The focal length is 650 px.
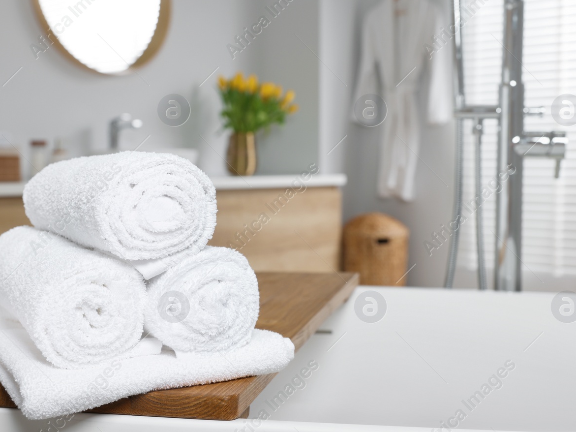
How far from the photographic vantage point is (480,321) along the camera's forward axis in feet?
3.74

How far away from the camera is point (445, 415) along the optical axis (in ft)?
3.60

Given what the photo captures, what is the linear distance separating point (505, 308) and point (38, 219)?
0.80 m

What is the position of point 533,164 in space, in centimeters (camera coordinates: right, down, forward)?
(116, -25, 310)

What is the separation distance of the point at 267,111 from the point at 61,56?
0.83m

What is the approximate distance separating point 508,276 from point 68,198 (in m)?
0.88

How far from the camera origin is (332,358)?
3.74ft

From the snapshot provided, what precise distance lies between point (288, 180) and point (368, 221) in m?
0.61

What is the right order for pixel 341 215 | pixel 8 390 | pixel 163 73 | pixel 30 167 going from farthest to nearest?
pixel 341 215, pixel 163 73, pixel 30 167, pixel 8 390

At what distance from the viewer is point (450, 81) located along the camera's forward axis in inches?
125

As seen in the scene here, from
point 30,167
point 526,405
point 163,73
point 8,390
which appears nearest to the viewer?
point 8,390

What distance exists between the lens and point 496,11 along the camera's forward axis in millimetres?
3188

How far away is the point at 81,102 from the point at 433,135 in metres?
1.78

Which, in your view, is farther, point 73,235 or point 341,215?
point 341,215

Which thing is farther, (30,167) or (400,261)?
(400,261)

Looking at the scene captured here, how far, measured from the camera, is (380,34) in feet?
10.8

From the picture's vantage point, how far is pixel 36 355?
1.93 feet

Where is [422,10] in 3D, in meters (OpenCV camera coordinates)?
(0.66, -1.01, 3.18)

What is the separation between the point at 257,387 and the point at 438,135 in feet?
9.42

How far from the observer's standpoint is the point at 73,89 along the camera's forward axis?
232 cm

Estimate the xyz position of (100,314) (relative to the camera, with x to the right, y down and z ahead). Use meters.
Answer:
(-0.17, 0.09, 0.58)

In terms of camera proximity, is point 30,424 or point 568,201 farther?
point 568,201

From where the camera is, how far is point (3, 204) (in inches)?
64.3
